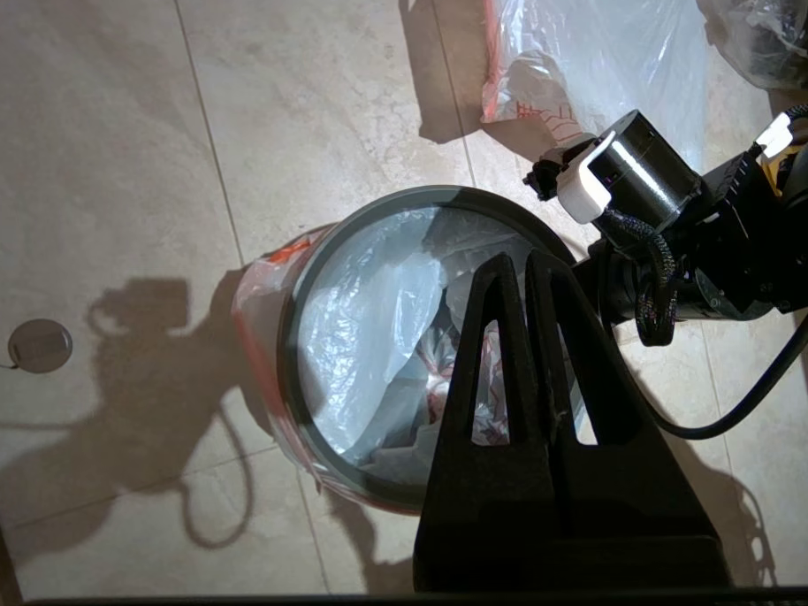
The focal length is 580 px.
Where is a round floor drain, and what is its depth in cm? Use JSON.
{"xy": [41, 339], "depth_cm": 63.5}
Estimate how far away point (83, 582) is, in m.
0.641
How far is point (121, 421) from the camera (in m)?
0.654
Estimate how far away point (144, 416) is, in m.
0.660
